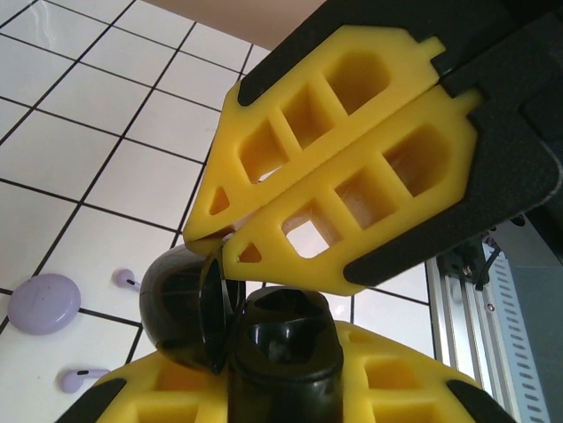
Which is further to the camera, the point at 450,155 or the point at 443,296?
the point at 443,296

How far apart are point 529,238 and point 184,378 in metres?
0.097

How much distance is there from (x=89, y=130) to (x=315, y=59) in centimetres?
40.6

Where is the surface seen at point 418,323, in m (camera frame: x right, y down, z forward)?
(0.155, 0.127, 0.394)

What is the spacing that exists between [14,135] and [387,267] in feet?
1.432

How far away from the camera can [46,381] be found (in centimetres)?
26.3

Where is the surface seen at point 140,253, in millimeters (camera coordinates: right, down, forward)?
(-137, 41, 340)

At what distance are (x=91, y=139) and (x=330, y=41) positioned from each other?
0.399 meters

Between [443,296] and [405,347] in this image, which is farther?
[443,296]

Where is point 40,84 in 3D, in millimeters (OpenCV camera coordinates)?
(-287, -151, 414)

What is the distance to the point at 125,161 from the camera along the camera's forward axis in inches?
15.46

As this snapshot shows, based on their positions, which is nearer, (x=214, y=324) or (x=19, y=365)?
(x=214, y=324)

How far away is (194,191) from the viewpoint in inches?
15.68

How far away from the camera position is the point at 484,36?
0.197 feet

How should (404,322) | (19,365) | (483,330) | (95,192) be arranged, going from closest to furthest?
1. (19,365)
2. (95,192)
3. (404,322)
4. (483,330)

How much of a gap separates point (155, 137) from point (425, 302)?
1.241 feet

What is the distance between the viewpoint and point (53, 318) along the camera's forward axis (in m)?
0.272

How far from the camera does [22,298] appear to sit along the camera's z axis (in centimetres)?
27.2

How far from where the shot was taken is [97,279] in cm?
31.4

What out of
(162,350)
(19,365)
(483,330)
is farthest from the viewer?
(483,330)

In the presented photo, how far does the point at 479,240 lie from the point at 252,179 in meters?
0.496

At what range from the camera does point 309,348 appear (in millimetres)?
67

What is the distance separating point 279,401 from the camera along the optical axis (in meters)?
0.054
